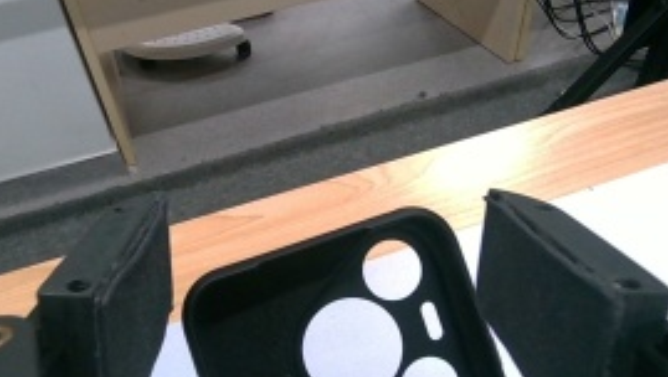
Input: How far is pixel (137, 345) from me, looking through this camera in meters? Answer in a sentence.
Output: From the viewpoint of this photo, pixel (137, 345) is 0.08 m away.
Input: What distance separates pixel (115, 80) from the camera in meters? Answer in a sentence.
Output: From the viewpoint of this photo, pixel (115, 80) is 1.47 m away.
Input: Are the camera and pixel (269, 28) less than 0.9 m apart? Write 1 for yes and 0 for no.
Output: 0
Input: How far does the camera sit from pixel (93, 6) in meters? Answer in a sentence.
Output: In this image, the depth of pixel (93, 6) is roughly 1.14 m.
